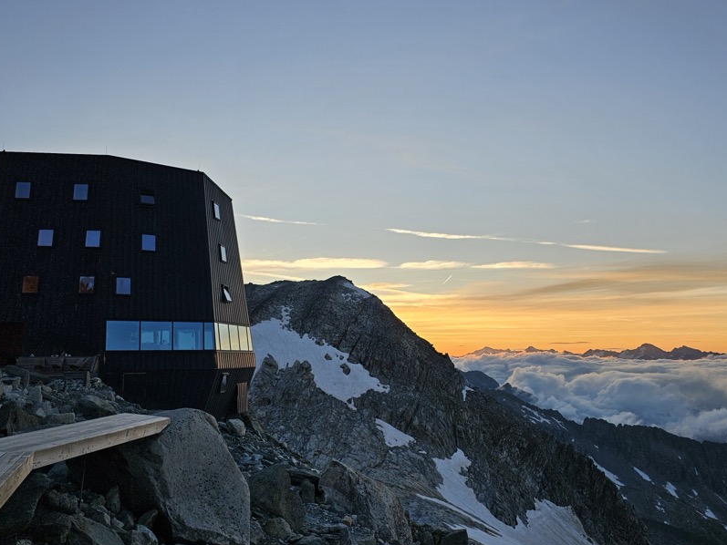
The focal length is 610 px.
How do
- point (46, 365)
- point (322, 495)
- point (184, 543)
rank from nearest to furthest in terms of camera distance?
point (184, 543), point (322, 495), point (46, 365)

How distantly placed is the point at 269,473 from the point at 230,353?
2090 centimetres

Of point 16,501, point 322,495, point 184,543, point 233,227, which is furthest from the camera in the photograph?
point 233,227

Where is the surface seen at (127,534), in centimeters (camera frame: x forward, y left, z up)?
(1066, 414, -460)

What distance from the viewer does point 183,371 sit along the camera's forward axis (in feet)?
105

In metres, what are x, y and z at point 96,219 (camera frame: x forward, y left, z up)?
(33.73, 14.52, 2.87)

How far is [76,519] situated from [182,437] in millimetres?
2914

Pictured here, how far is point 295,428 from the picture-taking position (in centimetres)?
7535

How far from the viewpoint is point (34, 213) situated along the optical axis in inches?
1318

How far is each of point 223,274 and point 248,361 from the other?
19.8ft

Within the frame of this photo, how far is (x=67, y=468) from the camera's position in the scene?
1193 centimetres

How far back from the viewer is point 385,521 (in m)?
17.3

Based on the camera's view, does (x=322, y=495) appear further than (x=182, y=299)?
No

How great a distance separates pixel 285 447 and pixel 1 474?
16.8 meters

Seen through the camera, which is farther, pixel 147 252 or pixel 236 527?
pixel 147 252

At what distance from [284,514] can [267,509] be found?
42cm

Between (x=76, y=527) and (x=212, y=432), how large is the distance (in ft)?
12.6

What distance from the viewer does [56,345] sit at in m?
31.0

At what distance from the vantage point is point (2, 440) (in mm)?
10438

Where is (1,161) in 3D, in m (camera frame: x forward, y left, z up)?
(34.32, 19.85, 6.04)

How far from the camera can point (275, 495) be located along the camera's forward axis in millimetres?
14590

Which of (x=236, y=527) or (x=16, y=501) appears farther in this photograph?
(x=236, y=527)

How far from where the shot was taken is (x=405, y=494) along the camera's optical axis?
58.0 meters
